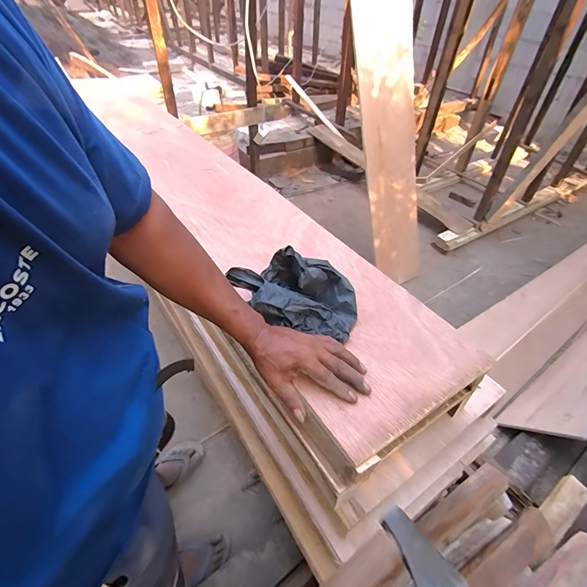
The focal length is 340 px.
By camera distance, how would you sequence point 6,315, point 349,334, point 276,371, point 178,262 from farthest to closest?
point 349,334 > point 276,371 > point 178,262 > point 6,315

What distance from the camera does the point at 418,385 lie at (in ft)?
1.630

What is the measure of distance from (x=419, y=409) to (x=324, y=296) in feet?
0.774

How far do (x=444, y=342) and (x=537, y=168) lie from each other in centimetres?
210.4

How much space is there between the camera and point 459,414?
0.617 m

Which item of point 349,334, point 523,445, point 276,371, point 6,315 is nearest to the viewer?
point 6,315

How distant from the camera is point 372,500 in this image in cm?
51.9

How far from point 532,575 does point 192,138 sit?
149.5cm

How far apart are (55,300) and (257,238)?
0.553 m

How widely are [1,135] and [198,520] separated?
118.2 cm

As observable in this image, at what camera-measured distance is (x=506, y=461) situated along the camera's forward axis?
1.166 m

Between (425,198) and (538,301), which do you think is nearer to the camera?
(538,301)

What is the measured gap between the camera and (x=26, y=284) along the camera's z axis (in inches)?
8.00

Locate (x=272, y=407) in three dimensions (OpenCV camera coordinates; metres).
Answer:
(-0.036, 0.197, 0.587)

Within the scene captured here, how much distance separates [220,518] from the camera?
109.4 cm

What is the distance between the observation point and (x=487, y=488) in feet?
2.631

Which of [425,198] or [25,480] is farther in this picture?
[425,198]

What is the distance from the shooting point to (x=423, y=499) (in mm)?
641

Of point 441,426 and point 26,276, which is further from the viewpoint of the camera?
point 441,426

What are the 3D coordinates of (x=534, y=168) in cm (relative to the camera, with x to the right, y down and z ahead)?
(144.5, -75.0, 203.6)

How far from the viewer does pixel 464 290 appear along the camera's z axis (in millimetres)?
1904

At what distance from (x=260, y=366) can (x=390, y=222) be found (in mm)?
1447

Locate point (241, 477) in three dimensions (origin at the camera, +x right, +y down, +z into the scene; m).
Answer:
(-0.185, 0.650, 1.200)
